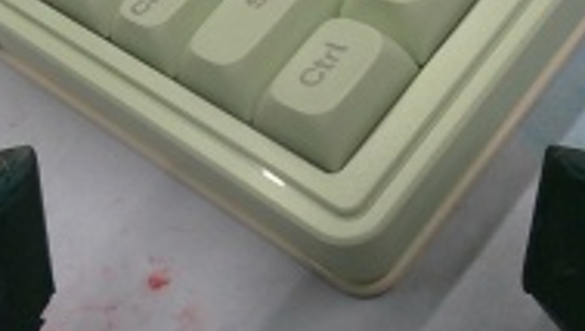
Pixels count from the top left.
<question>Checking: how far is the Ctrl key from my camera right now in mm? Just the number.</question>
<answer>107</answer>
<question>What's the camera depth reading for the spot at pixel (54, 184) in mm? Just the number.</question>
<answer>151</answer>
<question>what depth is the spot at pixel (261, 184) at
In mm, please. Just the number.</question>
<answer>110</answer>
